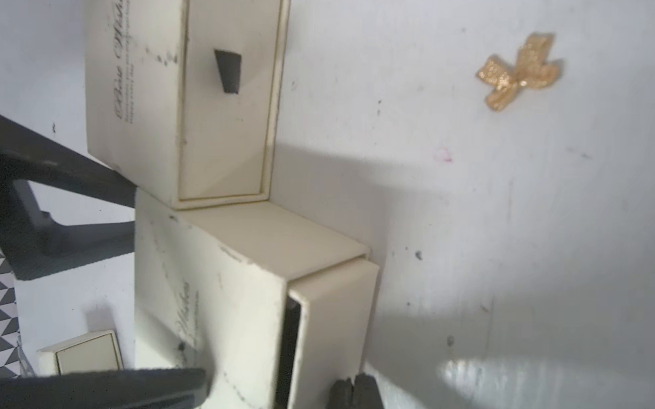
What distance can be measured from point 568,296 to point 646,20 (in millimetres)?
52

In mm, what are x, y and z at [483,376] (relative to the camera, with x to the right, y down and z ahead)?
(38, 39, 84)

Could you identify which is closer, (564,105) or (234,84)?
(564,105)

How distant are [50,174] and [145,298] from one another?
2.01 inches

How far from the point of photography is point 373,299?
101 millimetres

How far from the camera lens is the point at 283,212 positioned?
11.7 centimetres

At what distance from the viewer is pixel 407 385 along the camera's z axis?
0.317 feet

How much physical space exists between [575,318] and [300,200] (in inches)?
3.09

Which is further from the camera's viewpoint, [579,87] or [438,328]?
[438,328]

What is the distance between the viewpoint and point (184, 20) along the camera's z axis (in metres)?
0.090

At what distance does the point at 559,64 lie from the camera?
7.0 cm

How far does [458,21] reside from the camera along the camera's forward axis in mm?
81

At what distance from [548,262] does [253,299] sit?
67 mm

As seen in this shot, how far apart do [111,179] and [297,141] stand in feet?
0.220

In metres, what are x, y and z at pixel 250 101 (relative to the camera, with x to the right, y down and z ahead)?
(-0.026, -0.032, 0.111)

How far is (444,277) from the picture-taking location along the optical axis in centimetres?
8.8

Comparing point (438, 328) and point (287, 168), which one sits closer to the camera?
point (438, 328)

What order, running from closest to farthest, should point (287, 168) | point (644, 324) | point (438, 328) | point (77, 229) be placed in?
point (644, 324) < point (438, 328) < point (287, 168) < point (77, 229)

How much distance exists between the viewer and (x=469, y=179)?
0.272 feet

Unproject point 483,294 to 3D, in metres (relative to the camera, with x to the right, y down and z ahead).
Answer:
(0.038, 0.020, 0.082)

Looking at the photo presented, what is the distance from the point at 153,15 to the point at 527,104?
0.339 feet

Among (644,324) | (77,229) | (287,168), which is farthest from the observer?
(77,229)

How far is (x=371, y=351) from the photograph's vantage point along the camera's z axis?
0.336ft
